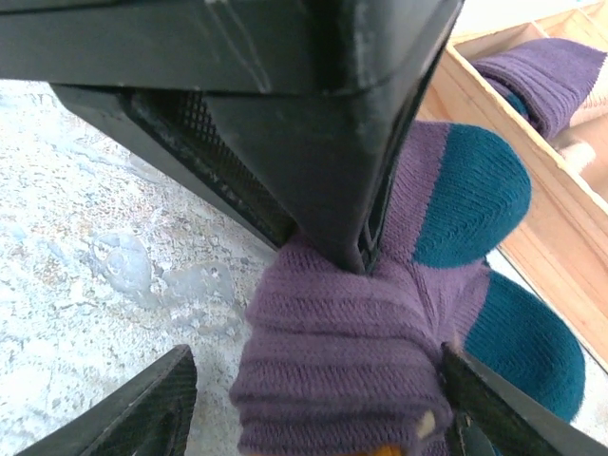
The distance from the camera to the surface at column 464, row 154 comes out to 11.0 cm.
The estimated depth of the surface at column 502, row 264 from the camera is 18.5 cm.
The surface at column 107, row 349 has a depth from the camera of 10.3 cm.
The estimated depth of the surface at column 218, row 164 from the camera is 6.4 cm.
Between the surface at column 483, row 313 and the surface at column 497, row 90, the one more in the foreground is the surface at column 483, row 313.
